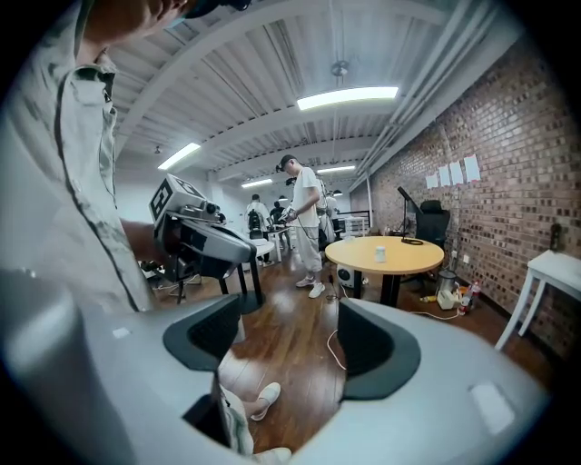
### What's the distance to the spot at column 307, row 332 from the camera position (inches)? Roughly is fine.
The estimated depth of the spot at column 307, row 332 from the camera is 44 in.

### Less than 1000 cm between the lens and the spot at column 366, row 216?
yes

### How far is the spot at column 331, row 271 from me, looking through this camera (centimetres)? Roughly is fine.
From where the picture was taken, the spot at column 331, row 271 is about 240 cm away.

